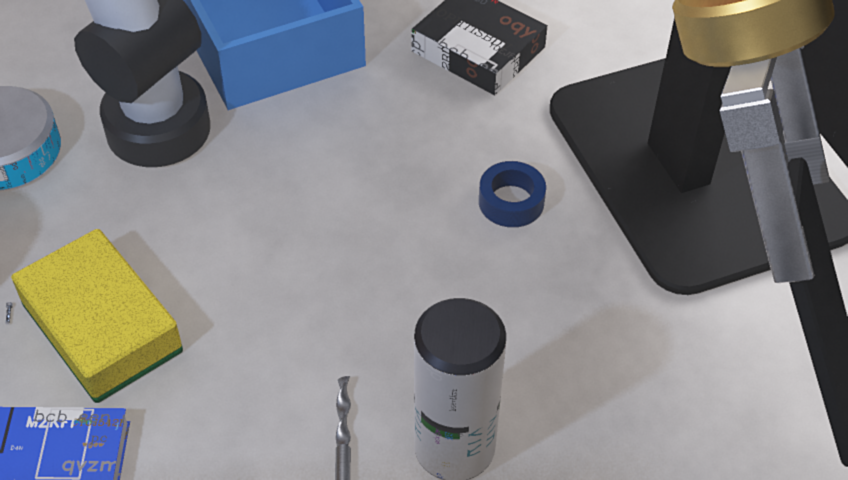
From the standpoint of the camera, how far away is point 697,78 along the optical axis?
2.863ft

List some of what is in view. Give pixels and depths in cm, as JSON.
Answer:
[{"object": "box", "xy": [479, 41], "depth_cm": 102.8}, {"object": "phone", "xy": [822, 309], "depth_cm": 62.8}]

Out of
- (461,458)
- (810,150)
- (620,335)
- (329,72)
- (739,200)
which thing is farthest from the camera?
(329,72)

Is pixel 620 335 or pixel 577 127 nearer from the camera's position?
pixel 620 335

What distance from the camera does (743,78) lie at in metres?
0.55

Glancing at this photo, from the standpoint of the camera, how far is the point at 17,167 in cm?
94.1

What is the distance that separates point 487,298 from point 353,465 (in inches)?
6.36

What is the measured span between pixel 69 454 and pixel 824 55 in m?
0.53

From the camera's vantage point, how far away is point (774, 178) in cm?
56.8

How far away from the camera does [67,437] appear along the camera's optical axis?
80.7 cm

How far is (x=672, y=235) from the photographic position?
3.028 feet

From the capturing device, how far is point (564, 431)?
2.728 feet

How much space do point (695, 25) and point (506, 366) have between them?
0.35 metres

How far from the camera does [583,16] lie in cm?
108.7

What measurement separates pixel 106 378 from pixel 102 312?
0.152ft

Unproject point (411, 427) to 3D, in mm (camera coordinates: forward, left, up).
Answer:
(833, 8, -124)

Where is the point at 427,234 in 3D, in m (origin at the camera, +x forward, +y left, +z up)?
(0.935, -0.003, 0.004)

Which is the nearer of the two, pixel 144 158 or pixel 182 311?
pixel 182 311
